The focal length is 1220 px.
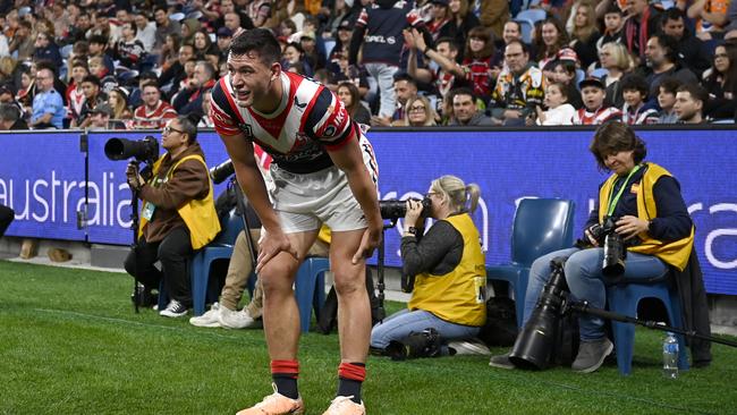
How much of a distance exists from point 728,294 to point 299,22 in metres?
10.7

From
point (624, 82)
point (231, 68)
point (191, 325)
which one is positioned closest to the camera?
point (231, 68)

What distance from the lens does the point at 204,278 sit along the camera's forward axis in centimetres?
961

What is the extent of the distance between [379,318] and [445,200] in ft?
3.01

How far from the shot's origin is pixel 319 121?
523cm

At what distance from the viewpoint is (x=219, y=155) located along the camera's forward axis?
40.2 ft

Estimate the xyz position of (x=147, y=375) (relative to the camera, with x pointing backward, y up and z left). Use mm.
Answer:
(-6719, -924, 1210)

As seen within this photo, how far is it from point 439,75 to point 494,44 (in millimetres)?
780

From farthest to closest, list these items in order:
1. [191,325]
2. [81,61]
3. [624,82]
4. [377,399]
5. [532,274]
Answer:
[81,61] → [624,82] → [191,325] → [532,274] → [377,399]

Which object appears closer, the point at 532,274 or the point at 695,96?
the point at 532,274

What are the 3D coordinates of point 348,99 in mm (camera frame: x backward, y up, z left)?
(-10719, 948, 174)

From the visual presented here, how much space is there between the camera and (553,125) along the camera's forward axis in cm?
979

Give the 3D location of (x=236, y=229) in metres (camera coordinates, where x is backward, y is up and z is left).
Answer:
(-9.80, -0.18, 1.06)

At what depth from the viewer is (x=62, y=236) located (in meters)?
13.9

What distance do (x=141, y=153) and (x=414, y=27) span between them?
525cm

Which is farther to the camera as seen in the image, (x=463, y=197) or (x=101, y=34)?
(x=101, y=34)

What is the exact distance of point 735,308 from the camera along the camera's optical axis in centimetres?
891

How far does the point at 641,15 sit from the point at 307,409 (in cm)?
803

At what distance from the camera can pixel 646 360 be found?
7812mm

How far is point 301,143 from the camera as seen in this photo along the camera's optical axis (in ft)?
17.7

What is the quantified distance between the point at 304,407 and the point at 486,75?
8.03 m

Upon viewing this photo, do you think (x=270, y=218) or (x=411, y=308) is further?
(x=411, y=308)

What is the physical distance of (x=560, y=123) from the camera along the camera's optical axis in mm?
10773
